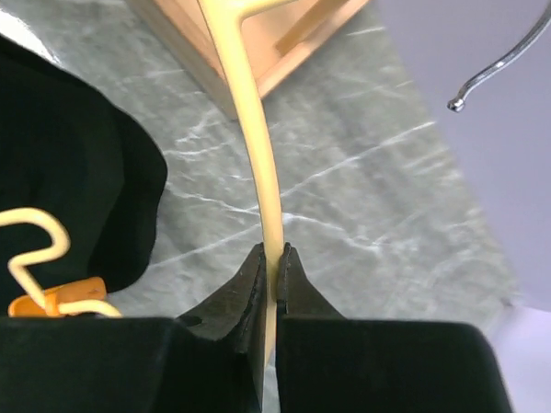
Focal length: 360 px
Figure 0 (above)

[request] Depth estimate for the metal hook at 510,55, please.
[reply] about 38.3 cm
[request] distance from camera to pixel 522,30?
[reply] about 36.6 cm
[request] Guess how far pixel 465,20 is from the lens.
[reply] about 40.2 cm
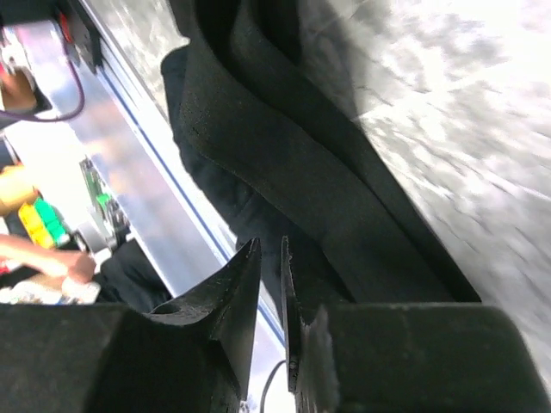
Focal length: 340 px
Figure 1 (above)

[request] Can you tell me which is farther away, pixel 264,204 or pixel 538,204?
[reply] pixel 264,204
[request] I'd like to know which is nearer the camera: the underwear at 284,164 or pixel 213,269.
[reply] the underwear at 284,164
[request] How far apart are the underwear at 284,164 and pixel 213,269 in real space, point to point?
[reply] about 30.7 cm
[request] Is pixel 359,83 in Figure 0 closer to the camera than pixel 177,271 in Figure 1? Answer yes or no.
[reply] yes
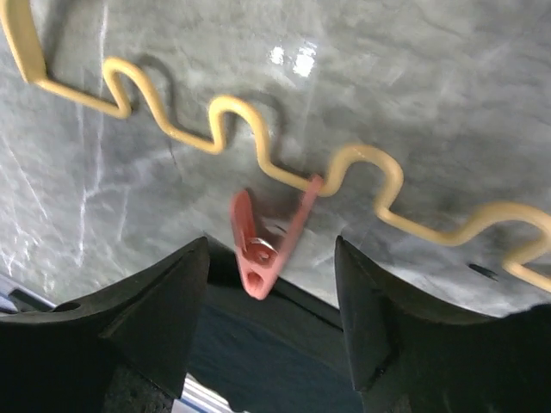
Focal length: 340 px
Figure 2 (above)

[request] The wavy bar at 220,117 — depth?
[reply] about 12.2 cm
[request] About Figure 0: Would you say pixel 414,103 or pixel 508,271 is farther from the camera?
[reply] pixel 508,271
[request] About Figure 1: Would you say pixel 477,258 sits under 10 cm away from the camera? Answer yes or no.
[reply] no
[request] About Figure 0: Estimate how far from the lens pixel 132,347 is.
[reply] about 3.3 cm
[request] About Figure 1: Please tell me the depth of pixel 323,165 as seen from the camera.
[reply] about 15.2 cm
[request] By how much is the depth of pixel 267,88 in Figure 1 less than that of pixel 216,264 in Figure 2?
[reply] 4.9 cm
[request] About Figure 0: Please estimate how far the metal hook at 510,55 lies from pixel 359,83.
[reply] about 17.0 cm
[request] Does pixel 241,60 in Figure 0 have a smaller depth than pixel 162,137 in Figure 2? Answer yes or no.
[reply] yes
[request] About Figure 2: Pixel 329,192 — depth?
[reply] about 13.0 cm
